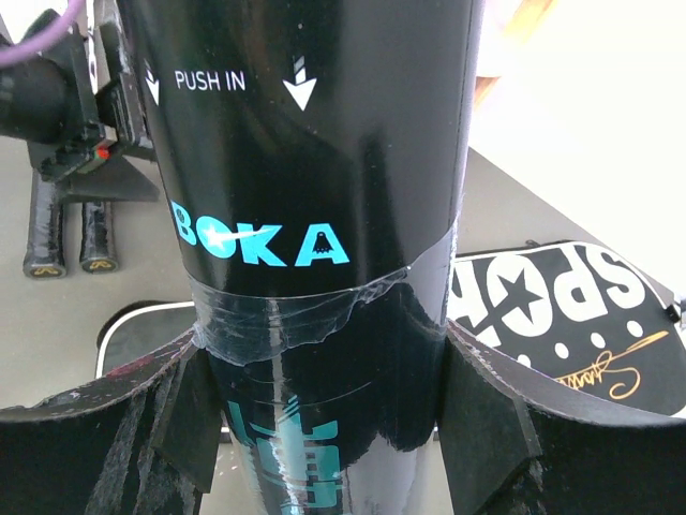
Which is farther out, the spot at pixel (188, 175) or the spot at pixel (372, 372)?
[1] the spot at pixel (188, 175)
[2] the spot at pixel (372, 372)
2
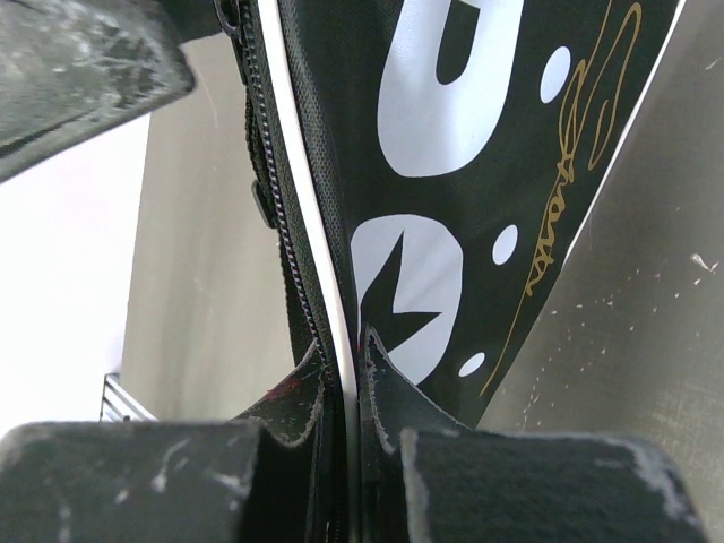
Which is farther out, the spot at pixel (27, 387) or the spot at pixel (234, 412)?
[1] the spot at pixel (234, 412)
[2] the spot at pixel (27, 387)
2
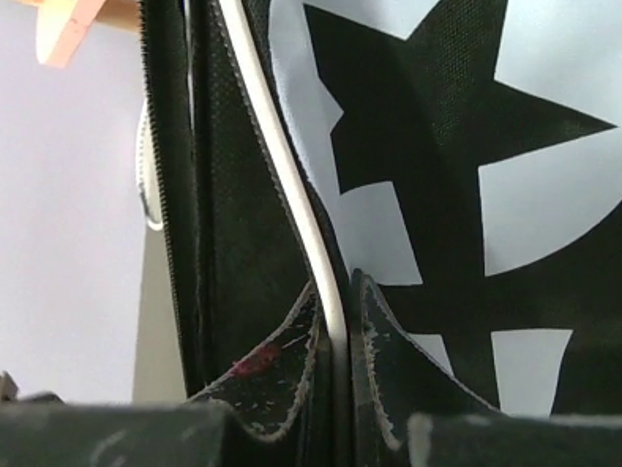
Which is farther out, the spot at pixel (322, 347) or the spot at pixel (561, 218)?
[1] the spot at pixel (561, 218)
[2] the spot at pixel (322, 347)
1
